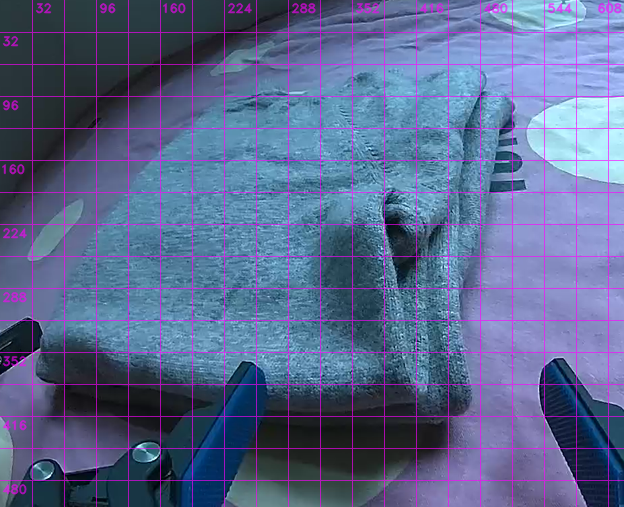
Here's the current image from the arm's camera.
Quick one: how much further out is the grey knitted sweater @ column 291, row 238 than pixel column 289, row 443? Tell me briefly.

by 43 millimetres

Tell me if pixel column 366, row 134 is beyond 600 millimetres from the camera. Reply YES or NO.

NO

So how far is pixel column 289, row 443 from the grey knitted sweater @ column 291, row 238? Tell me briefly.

Just about 92 millimetres.

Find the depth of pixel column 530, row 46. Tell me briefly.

Roughly 281 millimetres.

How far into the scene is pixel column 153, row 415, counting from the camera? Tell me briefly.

It's roughly 188 millimetres from the lens.

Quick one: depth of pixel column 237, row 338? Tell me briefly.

It's 165 millimetres away.

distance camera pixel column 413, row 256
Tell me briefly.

Maybe 146 millimetres.

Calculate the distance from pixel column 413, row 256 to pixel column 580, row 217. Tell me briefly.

About 95 millimetres, straight-line.

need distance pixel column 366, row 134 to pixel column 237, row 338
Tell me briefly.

Estimated: 140 millimetres.

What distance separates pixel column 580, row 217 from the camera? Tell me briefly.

It's roughly 166 millimetres from the lens.

